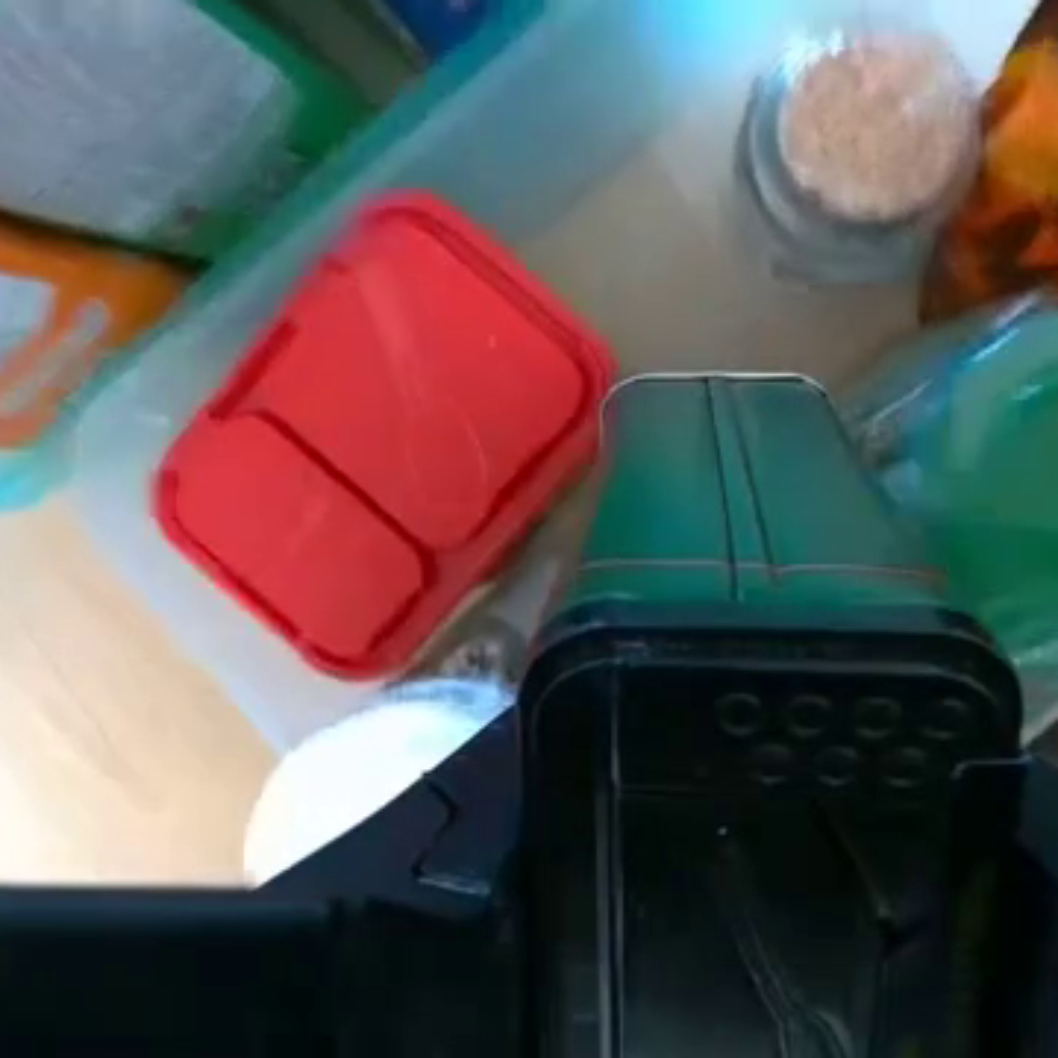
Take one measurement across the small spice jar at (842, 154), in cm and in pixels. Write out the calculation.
Real span ≈ 4.0 cm
Edges: (739, 154), (977, 154)
Span in the image = 977 − 739 = 238 px
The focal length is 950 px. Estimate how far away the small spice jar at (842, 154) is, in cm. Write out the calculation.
Distance from the camera = focal length × real span / span in the image = 950 × 4.0 / 238 = 16.0 cm
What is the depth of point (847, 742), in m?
0.066
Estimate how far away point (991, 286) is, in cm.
17.0
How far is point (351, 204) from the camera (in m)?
0.150
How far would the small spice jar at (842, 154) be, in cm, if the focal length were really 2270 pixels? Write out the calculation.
Distance from the camera = focal length × real span / span in the image = 2270 × 4.0 / 238 = 38.2 cm
